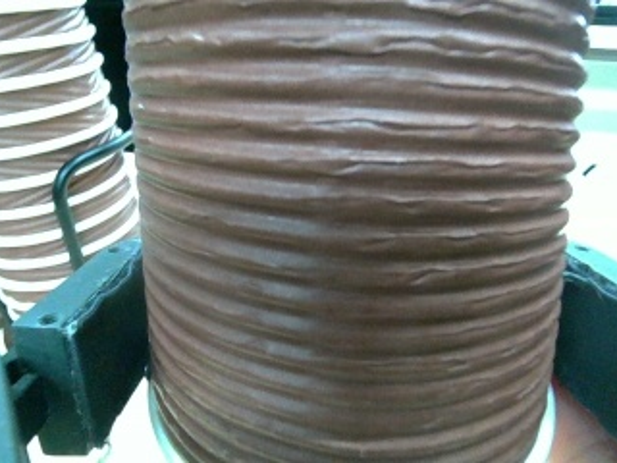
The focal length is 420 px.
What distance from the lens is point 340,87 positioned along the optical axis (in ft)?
0.15

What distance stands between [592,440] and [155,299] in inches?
3.19

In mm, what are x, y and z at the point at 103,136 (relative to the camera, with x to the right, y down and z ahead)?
(-101, -47, 205)

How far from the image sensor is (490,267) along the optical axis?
0.178ft

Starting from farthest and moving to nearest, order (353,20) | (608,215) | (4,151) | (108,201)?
(608,215) → (108,201) → (4,151) → (353,20)

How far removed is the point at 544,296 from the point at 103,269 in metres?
0.07

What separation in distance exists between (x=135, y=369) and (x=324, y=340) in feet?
0.14

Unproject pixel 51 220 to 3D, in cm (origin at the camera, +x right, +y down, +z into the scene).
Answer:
(-12.2, -0.5, 19.7)

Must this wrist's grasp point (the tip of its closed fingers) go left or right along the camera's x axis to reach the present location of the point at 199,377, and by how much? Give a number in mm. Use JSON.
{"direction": "left", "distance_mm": 24}

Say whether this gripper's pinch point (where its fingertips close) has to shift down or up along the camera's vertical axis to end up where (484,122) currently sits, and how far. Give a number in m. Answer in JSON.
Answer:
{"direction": "up", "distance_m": 0.019}

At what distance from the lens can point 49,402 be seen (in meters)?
0.06

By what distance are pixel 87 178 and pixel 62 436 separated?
0.16 meters

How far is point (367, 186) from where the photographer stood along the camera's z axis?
0.157ft

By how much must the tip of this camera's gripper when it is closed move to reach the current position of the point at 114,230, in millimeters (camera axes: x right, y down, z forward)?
(-112, -7, 111)

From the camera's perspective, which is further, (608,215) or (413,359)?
(608,215)

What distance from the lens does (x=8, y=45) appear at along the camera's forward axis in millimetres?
161

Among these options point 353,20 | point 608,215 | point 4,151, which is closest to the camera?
point 353,20

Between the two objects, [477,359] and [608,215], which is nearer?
[477,359]

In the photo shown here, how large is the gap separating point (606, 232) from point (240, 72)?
0.44 metres

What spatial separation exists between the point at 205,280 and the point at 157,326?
0.02 metres

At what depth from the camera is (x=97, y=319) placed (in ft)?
0.22

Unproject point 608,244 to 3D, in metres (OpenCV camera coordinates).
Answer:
(0.266, 0.011, 0.369)

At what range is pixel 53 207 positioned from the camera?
0.637 ft

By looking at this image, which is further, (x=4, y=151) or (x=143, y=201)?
(x=4, y=151)

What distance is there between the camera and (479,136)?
0.164 feet

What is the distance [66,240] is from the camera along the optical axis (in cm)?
20.1

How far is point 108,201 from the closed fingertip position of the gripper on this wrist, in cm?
15.4
